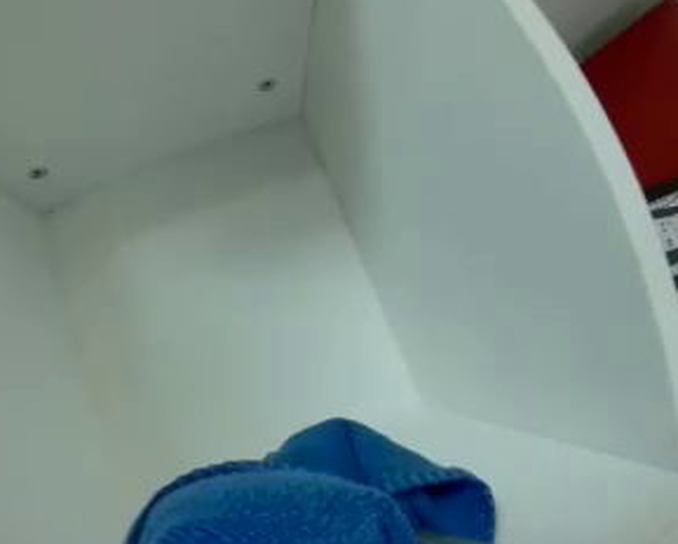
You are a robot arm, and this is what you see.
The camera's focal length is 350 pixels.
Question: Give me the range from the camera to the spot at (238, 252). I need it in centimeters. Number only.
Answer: 31.7

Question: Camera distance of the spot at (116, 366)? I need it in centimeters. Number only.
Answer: 27.4

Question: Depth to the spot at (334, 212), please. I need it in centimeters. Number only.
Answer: 34.1

